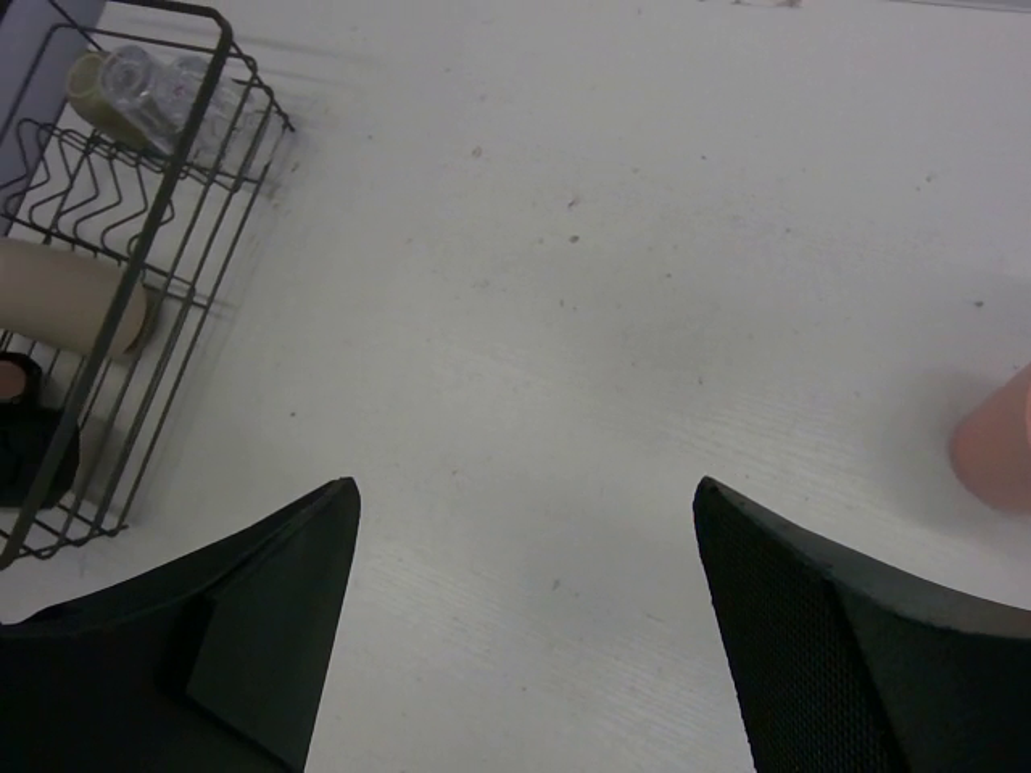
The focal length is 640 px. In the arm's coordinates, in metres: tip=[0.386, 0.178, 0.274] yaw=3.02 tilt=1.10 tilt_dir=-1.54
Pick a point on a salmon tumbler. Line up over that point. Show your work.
Salmon tumbler: pixel (999, 442)
Going straight down, the gripper lands at: (649, 506)
Gap right in the picture ≈ 0.164 m
Gap up in the picture ≈ 0.024 m
Picture right, in the arm's axes = (cos(yaw), sin(yaw)) = (cos(3.02), sin(3.02)) = (-0.993, 0.121)
Picture up, in the arm's axes = (-sin(yaw), cos(yaw)) = (-0.121, -0.993)
Move = gap right × picture right + gap up × picture up = 0.164 × (-0.993, 0.121) + 0.024 × (-0.121, -0.993) = (-0.166, -0.004) m
Target = tip + move = (0.386, 0.178) + (-0.166, -0.004) = (0.220, 0.174) m
Length of the move = √((-0.166)² + (-0.004)²) = 0.166 m
Lined up before moving (within 0.02 m)? 0.166 ≥ 0.02, so no
